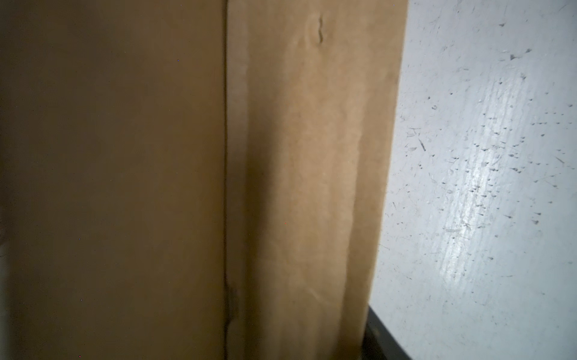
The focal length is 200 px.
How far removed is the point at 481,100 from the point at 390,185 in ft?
0.317

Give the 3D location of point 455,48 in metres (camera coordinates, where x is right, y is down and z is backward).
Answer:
(0.143, -0.101, -0.172)

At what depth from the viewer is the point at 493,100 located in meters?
0.168

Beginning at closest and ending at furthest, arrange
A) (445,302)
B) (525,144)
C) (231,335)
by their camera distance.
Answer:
(231,335)
(525,144)
(445,302)

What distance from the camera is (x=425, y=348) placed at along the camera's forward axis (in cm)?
20.3

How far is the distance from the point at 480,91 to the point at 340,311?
8.16 inches

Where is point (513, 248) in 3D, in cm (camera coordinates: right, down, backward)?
(19.3, 5.8, -17.3)

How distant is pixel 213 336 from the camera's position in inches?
2.64

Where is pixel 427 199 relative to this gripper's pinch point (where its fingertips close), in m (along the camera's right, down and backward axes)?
(0.132, -0.030, -0.095)

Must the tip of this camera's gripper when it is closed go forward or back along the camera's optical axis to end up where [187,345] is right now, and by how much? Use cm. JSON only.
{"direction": "back", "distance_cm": 3.6}

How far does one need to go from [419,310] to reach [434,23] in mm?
250

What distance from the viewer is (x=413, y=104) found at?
18.6 centimetres

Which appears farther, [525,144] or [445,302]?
[445,302]

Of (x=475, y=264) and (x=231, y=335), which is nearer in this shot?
(x=231, y=335)

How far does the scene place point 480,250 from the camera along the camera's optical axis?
0.180 m

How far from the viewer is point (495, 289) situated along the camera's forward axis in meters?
0.180

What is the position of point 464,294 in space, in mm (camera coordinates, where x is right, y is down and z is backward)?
(164, 103, -188)

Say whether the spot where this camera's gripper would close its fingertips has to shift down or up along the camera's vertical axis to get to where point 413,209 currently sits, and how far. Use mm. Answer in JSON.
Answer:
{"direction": "up", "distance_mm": 21}

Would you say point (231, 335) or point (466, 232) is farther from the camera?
point (466, 232)

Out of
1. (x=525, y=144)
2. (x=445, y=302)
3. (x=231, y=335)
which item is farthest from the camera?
(x=445, y=302)

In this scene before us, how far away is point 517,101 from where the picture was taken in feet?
0.534

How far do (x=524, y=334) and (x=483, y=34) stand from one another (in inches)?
9.54

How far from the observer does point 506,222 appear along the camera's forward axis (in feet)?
0.566

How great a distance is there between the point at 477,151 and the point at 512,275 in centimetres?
10.5

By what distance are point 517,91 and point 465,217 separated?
0.103 m

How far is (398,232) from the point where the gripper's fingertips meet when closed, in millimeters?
153

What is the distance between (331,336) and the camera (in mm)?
68
